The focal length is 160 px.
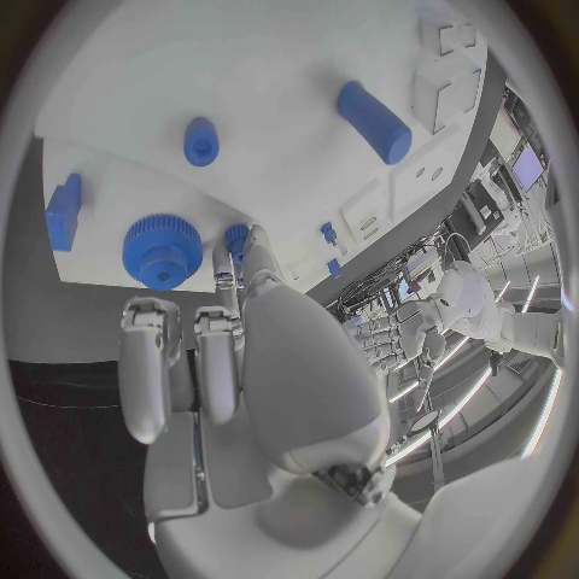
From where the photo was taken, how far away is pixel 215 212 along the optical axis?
101mm

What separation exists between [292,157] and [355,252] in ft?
0.794

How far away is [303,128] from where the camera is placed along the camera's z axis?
0.068m

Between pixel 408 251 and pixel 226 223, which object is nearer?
pixel 226 223

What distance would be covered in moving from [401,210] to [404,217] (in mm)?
60

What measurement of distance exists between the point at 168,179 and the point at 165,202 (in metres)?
0.014

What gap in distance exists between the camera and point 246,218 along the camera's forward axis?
11.7cm

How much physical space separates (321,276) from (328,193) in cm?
19.8

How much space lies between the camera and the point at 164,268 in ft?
0.296

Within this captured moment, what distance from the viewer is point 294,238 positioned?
0.551 ft

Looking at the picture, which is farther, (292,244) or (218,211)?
(292,244)

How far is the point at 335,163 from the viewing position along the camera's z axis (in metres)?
0.098

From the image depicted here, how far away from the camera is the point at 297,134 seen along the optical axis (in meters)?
0.070

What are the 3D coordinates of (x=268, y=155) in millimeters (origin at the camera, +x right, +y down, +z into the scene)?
(-9, -58, 76)

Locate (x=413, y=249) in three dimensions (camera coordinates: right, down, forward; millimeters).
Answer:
(502, -127, 513)

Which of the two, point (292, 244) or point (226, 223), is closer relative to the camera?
point (226, 223)

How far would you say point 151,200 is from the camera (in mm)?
70
